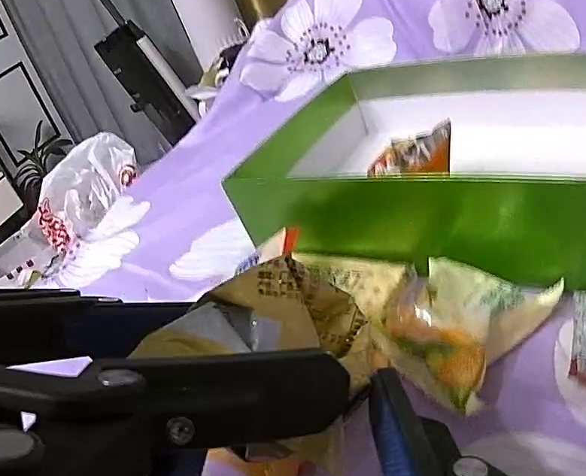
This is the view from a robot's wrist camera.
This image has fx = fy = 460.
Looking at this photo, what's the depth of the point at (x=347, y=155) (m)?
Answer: About 0.431 m.
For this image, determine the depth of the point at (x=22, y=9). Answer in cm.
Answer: Its depth is about 186.1 cm.
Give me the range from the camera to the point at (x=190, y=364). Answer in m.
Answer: About 0.077 m from the camera.
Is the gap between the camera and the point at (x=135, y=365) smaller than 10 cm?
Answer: Yes
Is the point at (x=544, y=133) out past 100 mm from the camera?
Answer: Yes
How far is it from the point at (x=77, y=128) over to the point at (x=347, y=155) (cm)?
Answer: Straight line: 226.8 cm.
